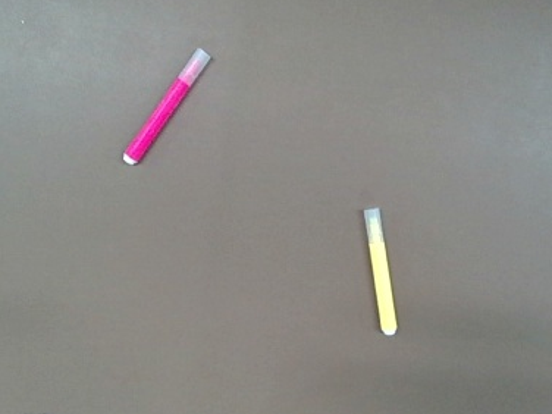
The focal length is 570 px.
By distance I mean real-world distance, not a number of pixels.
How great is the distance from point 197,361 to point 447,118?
1.172 feet

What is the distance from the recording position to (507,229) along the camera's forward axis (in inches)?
22.85

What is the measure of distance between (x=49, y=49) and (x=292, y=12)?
0.24 meters

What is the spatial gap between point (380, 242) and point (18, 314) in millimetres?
387

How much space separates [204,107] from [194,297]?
194mm

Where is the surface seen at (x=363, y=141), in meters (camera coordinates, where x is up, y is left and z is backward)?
(0.065, -0.086, -0.571)

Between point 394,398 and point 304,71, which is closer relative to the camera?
point 304,71

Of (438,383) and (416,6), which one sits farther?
(438,383)

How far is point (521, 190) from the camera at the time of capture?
1.891ft

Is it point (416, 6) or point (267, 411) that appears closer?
point (416, 6)

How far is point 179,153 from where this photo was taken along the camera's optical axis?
571 mm

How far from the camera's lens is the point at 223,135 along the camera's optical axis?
22.43 inches

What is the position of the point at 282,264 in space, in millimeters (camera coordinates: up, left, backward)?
(-60, -6, -584)

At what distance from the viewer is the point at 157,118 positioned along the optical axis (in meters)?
0.56

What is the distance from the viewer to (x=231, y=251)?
582 millimetres

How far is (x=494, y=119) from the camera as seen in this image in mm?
569

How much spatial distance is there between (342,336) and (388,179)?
16.9 cm

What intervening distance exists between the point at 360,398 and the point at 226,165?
28.4 cm

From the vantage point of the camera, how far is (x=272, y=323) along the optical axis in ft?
1.94

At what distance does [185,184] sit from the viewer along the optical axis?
57.5 centimetres

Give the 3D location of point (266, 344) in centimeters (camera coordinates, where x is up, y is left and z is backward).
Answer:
(-14.5, 1.0, -59.3)
